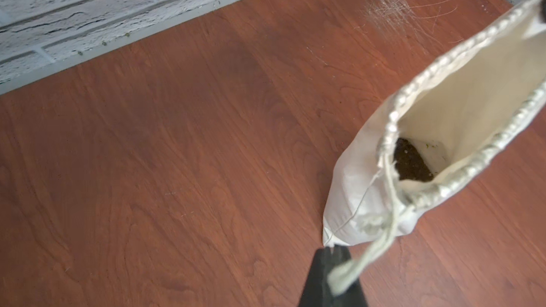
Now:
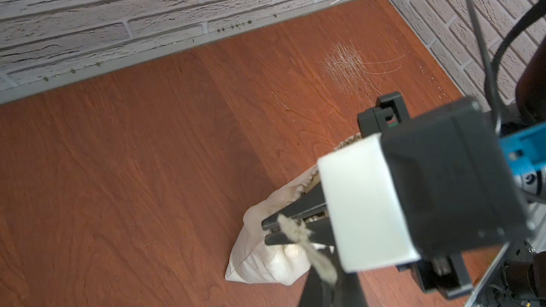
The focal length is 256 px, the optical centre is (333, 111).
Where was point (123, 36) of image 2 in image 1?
[146, 0]
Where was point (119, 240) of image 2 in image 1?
[156, 210]
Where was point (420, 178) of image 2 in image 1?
moved
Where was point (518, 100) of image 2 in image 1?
moved
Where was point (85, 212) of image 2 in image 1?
[121, 181]
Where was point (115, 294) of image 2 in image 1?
[155, 267]
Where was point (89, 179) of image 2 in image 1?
[124, 148]
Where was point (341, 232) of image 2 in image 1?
moved
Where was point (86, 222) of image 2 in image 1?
[123, 192]
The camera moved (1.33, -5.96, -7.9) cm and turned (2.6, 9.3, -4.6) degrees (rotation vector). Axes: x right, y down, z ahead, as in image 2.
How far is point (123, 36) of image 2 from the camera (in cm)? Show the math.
In image 1: (146, 0)
Lens distortion: small, but non-square pixels can throw off triangulation
Depth by eye ≈ 47.1 cm
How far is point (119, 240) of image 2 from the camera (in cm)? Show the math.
In image 1: (156, 210)
Lens distortion: small, but non-square pixels can throw off triangulation
Depth by eye ≈ 37.7 cm
